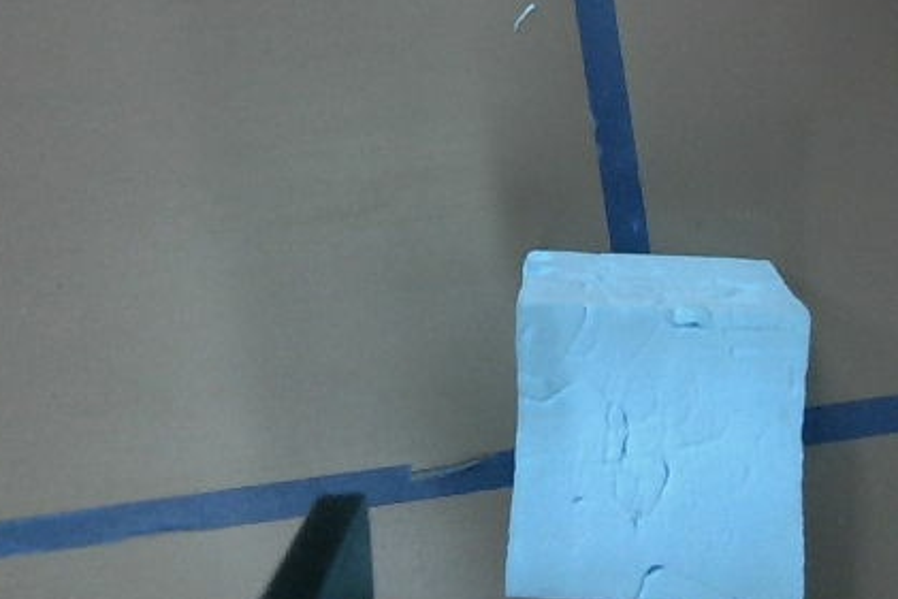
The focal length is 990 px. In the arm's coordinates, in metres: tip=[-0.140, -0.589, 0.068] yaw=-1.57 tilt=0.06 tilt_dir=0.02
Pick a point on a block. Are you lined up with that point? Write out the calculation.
Block: pixel (658, 433)
Going straight down, the gripper lands at: (653, 442)
Offset right in the picture ~ 0.001 m
Offset up in the picture ~ 0.002 m
Picture right, in the arm's axes = (cos(yaw), sin(yaw)) = (cos(-1.57), sin(-1.57)) = (0.001, -1.000)
Picture up, in the arm's axes = (-sin(yaw), cos(yaw)) = (1.000, 0.001)
Move = offset right * picture right + offset up * picture up = 0.001 * (0.001, -1.000) + 0.002 * (1.000, 0.001) = (0.002, -0.001) m
Target = tip + move = (-0.140, -0.589) + (0.002, -0.001) = (-0.138, -0.590) m
Distance to move = sqrt(0.002**2 + (-0.001)**2) = 0.002 m
Lined up (within 0.02 m)? 0.002 < 0.02, so yes
